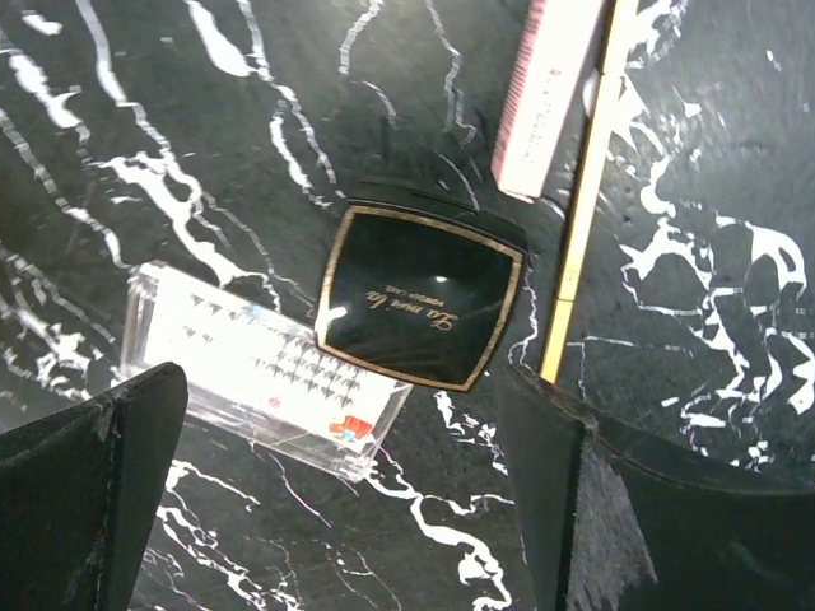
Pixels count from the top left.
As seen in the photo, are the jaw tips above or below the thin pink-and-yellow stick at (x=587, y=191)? Below.
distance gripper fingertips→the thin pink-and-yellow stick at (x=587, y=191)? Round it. 10 centimeters.
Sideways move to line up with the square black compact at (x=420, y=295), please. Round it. 3 centimeters to the right.
